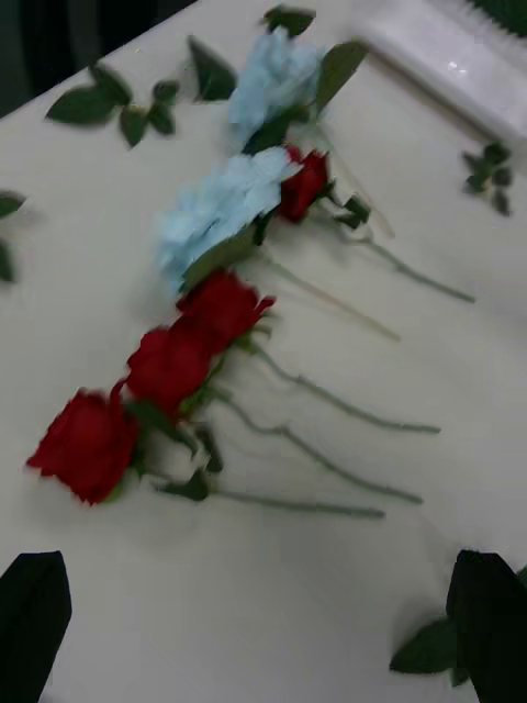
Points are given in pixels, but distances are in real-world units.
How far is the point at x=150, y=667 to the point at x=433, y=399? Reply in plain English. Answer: The segment joining the point at x=150, y=667 and the point at x=433, y=399 has a length of 0.365 metres.
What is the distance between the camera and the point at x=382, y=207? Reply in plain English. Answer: The camera sees the point at x=382, y=207 at a depth of 0.569 metres.
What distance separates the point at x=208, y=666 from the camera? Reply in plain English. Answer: Seen from the camera, the point at x=208, y=666 lies at a depth of 0.328 metres.
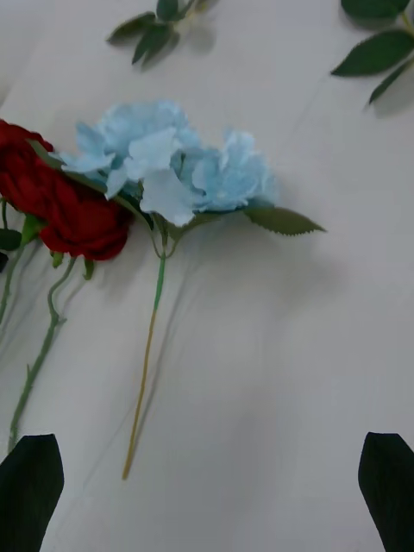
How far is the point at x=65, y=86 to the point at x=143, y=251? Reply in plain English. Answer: The segment joining the point at x=65, y=86 and the point at x=143, y=251 has a length of 0.276 metres.
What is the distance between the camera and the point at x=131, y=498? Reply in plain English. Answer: The camera sees the point at x=131, y=498 at a depth of 0.259 metres.
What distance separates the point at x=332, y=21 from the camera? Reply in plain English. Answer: Seen from the camera, the point at x=332, y=21 lies at a depth of 0.285 metres.
